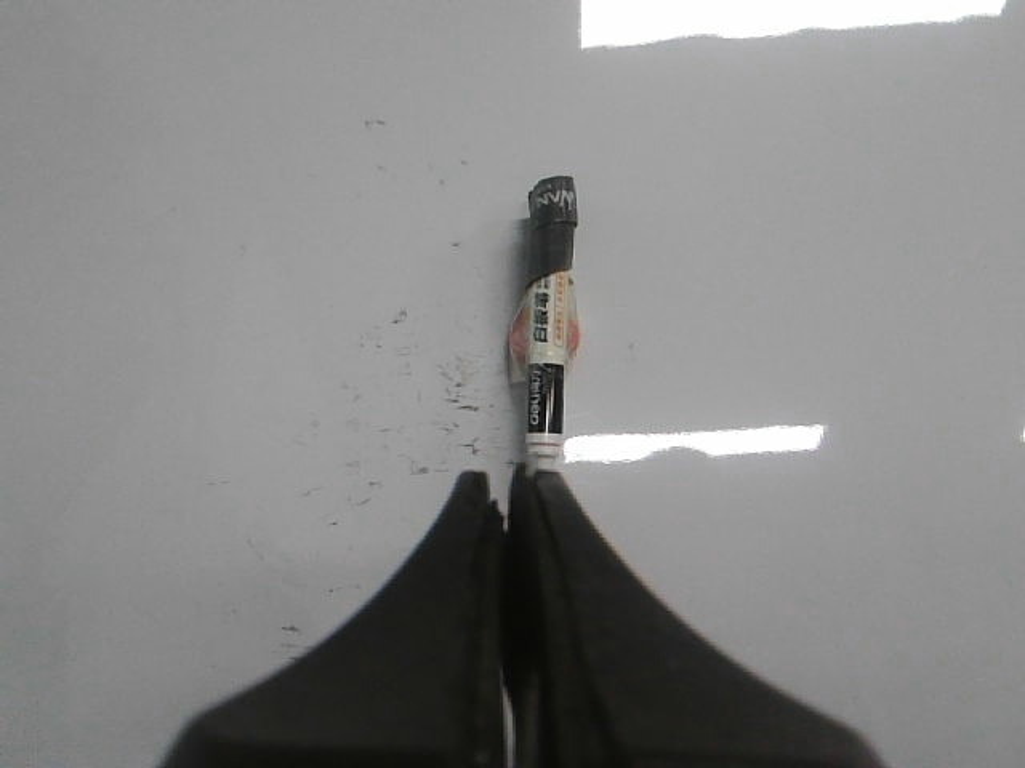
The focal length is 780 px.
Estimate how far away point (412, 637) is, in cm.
7.3
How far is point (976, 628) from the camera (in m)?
0.321
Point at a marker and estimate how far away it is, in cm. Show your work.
Location: (546, 332)
Edges: (513, 324), (577, 324)
Span in pixels = 577 - 513 = 64 px
Physical span ≈ 2.7 cm
Distance = focal length * physical span / span in pixels = 780 * 2.7 / 64 = 32.9 cm
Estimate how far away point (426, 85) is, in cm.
36.3
